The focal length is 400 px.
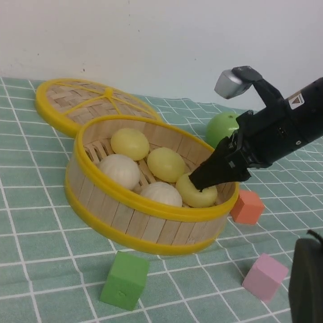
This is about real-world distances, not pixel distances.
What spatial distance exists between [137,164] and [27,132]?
0.190 meters

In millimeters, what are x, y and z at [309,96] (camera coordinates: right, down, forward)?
(157, -69, 428)

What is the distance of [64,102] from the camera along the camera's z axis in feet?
2.164

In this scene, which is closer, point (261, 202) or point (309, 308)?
point (309, 308)

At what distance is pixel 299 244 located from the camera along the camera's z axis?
4.29 inches

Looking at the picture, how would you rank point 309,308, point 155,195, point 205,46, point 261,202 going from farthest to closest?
1. point 205,46
2. point 261,202
3. point 155,195
4. point 309,308

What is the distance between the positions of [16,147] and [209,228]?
0.279 metres

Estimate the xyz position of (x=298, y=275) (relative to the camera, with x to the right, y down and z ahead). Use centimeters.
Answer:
(3.7, 3.0, 10.7)

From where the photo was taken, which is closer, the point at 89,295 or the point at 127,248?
the point at 89,295

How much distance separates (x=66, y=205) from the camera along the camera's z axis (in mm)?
482

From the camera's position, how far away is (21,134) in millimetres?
582

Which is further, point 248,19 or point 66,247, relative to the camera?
point 248,19

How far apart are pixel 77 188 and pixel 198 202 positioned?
149mm

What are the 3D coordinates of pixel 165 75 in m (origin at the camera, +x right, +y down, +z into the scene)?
(0.007, -0.185, 0.876)

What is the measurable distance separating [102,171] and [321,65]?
80.8 cm

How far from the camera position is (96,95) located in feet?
2.343

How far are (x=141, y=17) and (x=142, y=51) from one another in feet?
0.222

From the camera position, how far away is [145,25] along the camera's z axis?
0.793 meters

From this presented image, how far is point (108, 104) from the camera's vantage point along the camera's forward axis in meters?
0.688

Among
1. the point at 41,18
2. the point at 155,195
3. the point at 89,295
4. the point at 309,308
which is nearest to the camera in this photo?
the point at 309,308

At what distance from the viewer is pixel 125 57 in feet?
2.671

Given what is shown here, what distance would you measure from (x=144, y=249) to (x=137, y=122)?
215 mm

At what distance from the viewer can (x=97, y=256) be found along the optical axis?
430 mm
